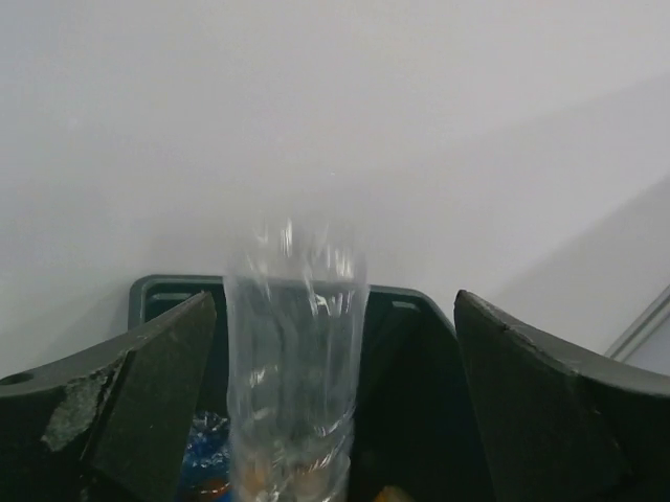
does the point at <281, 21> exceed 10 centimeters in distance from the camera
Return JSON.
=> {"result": true}
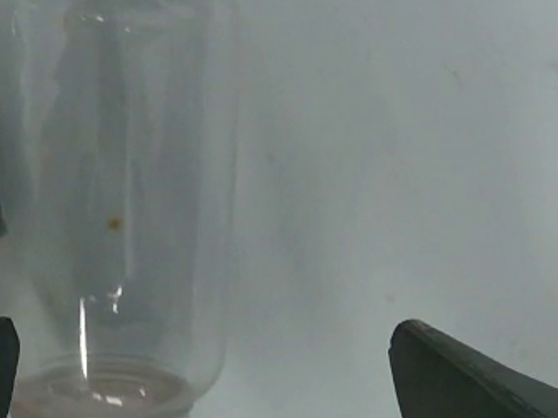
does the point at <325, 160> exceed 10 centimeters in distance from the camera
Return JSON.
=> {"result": true}
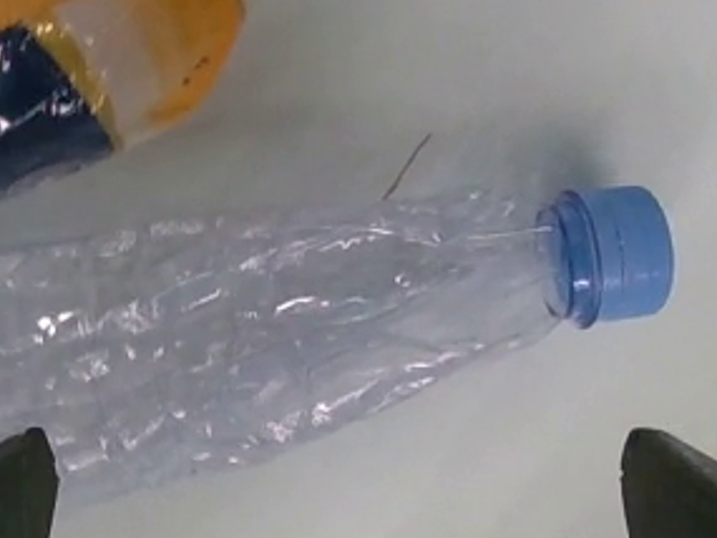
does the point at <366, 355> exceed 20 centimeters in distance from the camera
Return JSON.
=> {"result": true}
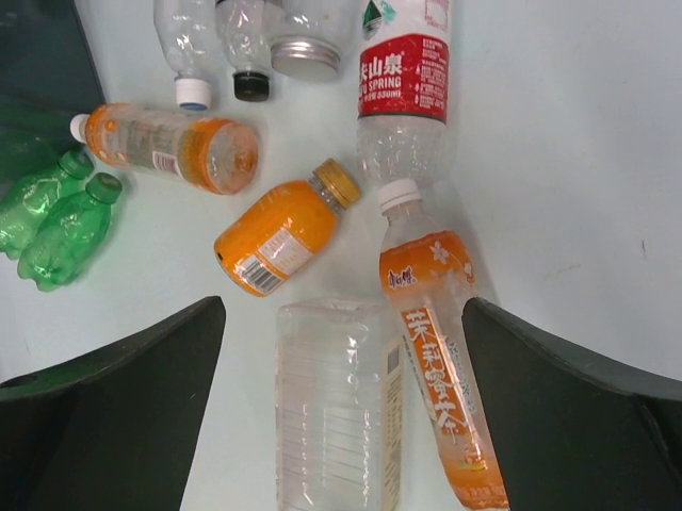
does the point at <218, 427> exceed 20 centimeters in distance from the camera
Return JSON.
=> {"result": true}
